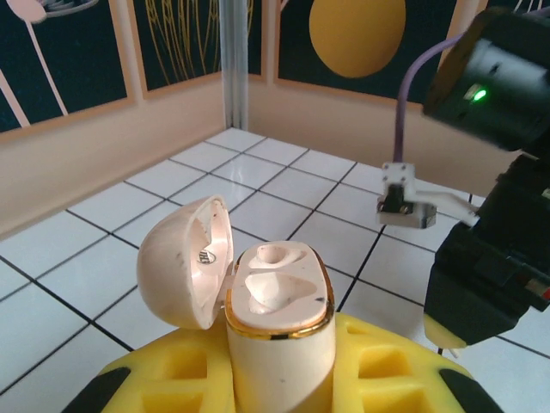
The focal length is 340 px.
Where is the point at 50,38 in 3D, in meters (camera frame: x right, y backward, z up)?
(-0.291, -0.439, 0.222)

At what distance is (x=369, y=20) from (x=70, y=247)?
0.589 m

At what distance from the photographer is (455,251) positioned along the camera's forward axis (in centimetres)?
23.4

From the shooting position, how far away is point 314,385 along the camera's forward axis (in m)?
0.062

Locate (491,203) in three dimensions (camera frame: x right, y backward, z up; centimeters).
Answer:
(14.7, -22.7, 0.3)

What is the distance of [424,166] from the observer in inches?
25.62

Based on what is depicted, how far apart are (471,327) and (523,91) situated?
0.153m

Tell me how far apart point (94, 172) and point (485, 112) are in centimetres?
55.2

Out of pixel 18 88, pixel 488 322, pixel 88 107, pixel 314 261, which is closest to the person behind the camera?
pixel 314 261

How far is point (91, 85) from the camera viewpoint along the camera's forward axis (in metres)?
0.505

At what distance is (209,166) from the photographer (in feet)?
2.005

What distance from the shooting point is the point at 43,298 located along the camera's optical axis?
1.152 feet

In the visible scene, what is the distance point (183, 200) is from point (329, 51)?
40.1 centimetres

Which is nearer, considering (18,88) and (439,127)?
(18,88)

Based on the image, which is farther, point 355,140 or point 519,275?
point 355,140

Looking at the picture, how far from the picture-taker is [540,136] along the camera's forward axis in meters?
0.190

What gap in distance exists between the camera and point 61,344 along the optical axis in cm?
31.0

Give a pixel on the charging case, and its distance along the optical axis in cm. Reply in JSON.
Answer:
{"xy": [279, 293], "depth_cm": 7.6}

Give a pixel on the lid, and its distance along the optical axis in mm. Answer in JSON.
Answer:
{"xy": [185, 262], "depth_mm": 60}
